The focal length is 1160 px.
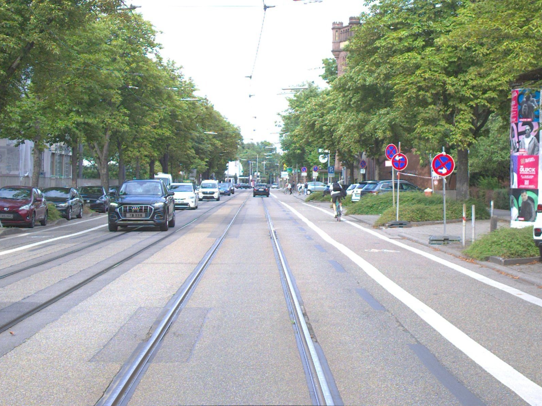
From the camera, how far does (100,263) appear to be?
21.7 metres

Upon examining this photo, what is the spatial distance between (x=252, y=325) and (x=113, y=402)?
4.38 metres

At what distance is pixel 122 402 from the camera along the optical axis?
7.92 meters

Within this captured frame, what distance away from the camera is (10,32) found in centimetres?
3363

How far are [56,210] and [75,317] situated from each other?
104ft

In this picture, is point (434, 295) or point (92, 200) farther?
point (92, 200)

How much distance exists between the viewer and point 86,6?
39.2 meters

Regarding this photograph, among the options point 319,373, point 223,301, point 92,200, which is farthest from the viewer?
point 92,200

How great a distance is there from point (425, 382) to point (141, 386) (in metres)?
2.20

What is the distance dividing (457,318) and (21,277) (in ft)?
24.9

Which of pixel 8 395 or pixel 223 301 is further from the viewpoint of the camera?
pixel 223 301

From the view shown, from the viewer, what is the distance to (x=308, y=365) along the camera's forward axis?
963 centimetres

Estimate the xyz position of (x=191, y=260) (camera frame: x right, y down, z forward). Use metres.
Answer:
(-1.56, 1.11, 22.64)

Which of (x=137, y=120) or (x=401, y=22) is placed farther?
(x=137, y=120)

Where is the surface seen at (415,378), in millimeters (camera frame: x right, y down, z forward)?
(1141, 1381, 9199)

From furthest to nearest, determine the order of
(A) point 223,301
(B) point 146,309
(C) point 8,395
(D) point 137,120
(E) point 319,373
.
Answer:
(D) point 137,120 → (A) point 223,301 → (B) point 146,309 → (E) point 319,373 → (C) point 8,395

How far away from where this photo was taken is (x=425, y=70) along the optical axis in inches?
1673

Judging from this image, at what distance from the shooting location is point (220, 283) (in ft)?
57.0

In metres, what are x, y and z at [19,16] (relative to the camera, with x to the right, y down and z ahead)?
(-7.75, -5.72, 35.56)

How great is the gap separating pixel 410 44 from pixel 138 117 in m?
25.0

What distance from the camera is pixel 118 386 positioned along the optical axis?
8485 millimetres

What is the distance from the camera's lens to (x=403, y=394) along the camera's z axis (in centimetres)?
836

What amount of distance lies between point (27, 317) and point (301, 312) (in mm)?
3144
